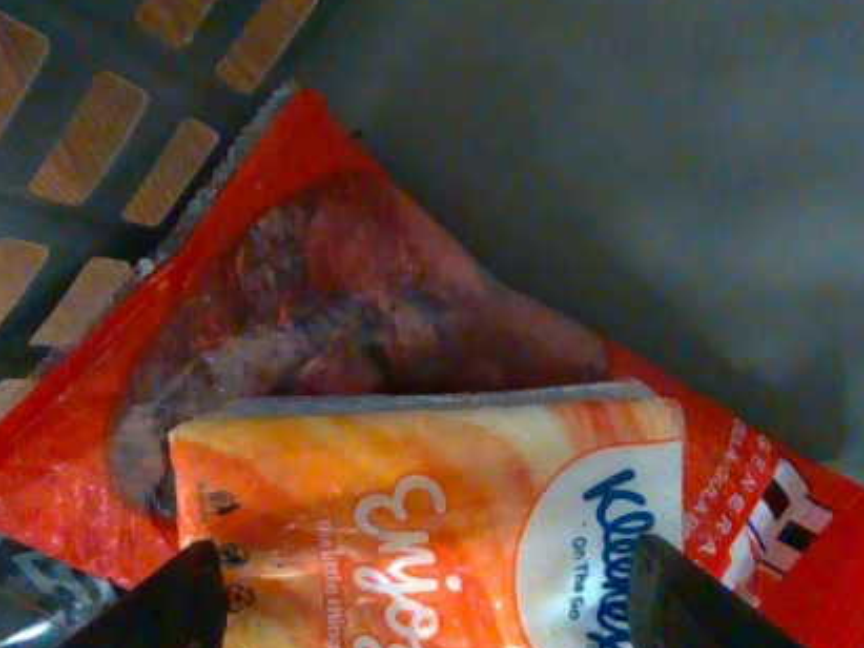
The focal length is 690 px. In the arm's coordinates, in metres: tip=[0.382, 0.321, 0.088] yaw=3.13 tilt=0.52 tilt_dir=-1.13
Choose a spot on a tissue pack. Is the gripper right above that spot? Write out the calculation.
Tissue pack: at (429, 554)
Where the gripper would land: (424, 575)
Error right in the picture ≈ 0.002 m
Error up in the picture ≈ 0.003 m
Picture right, in the arm's axes = (cos(yaw), sin(yaw)) = (cos(3.13), sin(3.13)) = (-1.000, 0.012)
Picture up, in the arm's axes = (-sin(yaw), cos(yaw)) = (-0.012, -1.000)
Move = error right × picture right + error up × picture up = 0.002 × (-1.000, 0.012) + 0.003 × (-0.012, -1.000) = (-0.002, -0.003) m
Target = tip + move = (0.382, 0.321) + (-0.002, -0.003) = (0.380, 0.318) m
Distance to move = √((-0.002)² + (-0.003)²) = 0.004 m
Lined up (within 0.02 m)? 0.004 < 0.02, so yes
